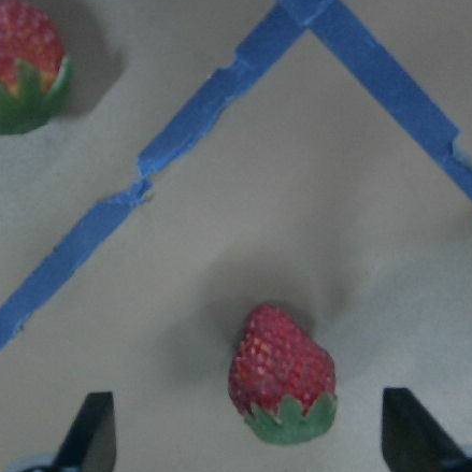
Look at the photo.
Q1. how wide is the strawberry near x=282, y=378, more than 0.8 inches? Answer yes or no.
A1. yes

Q2. I want to know how far the strawberry near x=282, y=378 is from the camera. Use inches.
A2. 5.4 inches or so.

